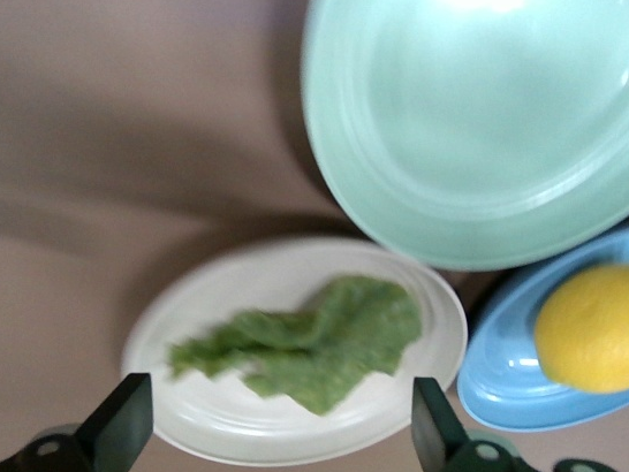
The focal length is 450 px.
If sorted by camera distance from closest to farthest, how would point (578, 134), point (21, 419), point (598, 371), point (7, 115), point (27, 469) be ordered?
1. point (27, 469)
2. point (7, 115)
3. point (578, 134)
4. point (598, 371)
5. point (21, 419)

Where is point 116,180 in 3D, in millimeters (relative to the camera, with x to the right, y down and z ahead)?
(-89, -25, 199)

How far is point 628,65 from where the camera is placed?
0.201 m

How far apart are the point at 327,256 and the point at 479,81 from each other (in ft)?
0.351

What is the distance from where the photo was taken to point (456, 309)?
251 mm

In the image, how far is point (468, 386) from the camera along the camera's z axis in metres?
0.308

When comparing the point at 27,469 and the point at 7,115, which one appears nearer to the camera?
the point at 27,469

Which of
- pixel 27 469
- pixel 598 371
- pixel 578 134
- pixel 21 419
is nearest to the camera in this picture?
pixel 27 469

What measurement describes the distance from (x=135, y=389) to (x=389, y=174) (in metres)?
0.135

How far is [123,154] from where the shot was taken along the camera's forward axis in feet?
0.631

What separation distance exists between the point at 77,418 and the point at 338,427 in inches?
6.88

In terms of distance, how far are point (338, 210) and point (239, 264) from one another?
0.057 meters

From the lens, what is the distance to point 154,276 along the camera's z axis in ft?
0.765

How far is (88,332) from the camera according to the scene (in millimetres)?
248

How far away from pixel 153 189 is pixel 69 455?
0.125m

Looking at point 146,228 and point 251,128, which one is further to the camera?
point 146,228

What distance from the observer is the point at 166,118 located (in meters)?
0.186

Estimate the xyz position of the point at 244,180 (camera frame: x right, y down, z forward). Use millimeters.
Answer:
(-33, -26, 209)

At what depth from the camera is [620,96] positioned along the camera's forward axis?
0.686ft

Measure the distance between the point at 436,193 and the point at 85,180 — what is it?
0.163m

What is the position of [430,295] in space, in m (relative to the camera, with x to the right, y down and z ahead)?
(0.065, 0.033, 0.253)

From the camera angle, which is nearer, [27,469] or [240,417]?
[27,469]

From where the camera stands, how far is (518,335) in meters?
0.310
